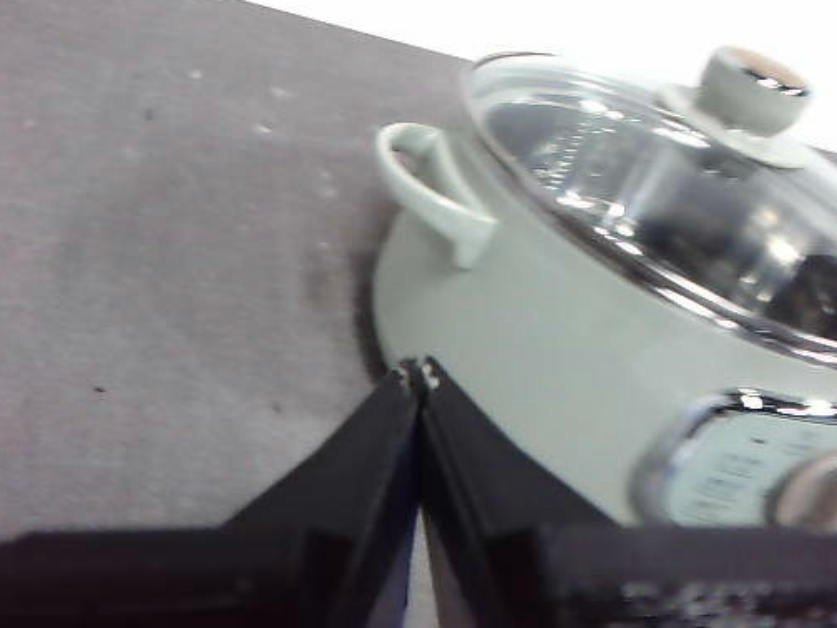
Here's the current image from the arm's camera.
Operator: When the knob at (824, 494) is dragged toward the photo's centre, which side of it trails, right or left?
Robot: right
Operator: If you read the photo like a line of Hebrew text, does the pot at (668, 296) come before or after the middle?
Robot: before
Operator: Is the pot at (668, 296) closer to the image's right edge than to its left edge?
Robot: yes
